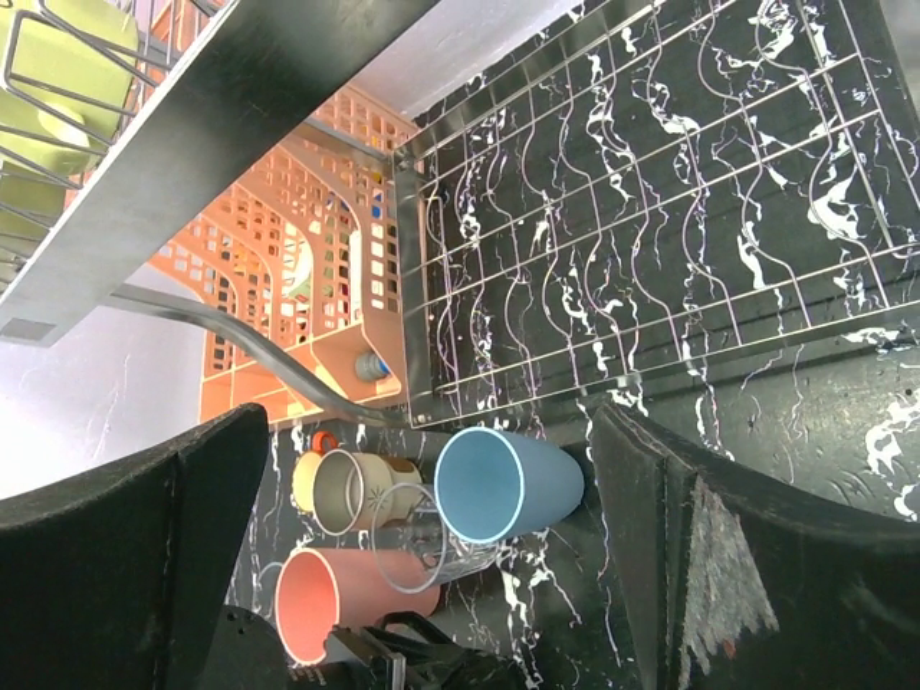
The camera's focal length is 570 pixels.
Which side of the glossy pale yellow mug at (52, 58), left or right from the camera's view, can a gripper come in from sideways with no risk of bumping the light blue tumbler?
Left.
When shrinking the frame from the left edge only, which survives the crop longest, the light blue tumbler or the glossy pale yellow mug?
The light blue tumbler.
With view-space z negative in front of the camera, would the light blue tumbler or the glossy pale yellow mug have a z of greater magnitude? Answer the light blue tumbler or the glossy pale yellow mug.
The light blue tumbler.
